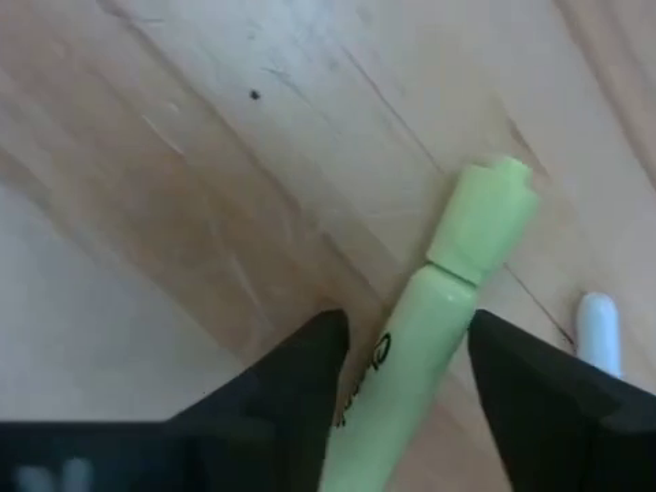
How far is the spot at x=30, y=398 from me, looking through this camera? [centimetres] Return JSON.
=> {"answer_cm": 9.3}
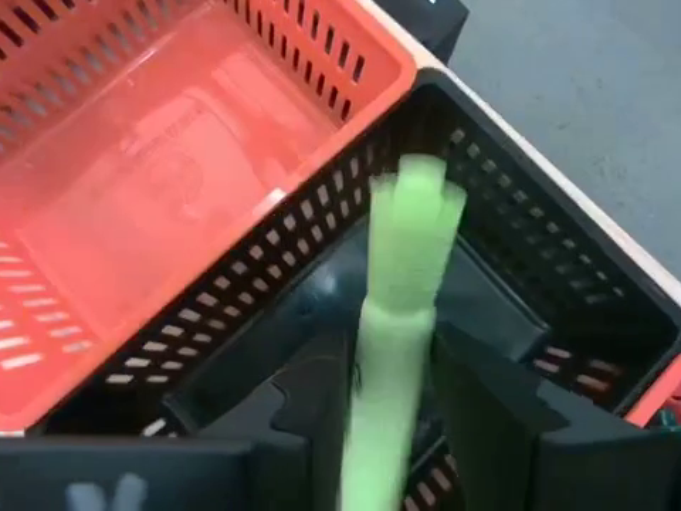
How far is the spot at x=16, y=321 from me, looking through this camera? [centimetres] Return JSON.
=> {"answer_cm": 14.5}
